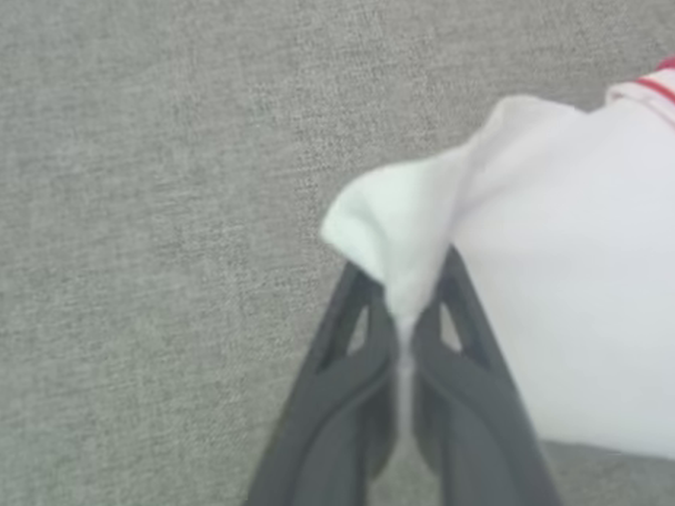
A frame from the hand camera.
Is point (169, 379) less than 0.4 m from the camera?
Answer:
Yes.
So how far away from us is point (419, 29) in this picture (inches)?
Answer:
8.3 in.
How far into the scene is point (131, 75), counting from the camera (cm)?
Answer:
21.0 cm.
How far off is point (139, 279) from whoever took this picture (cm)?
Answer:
18.5 cm.
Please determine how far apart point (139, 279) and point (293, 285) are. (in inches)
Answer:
1.5 in.
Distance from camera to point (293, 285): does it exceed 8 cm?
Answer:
Yes.
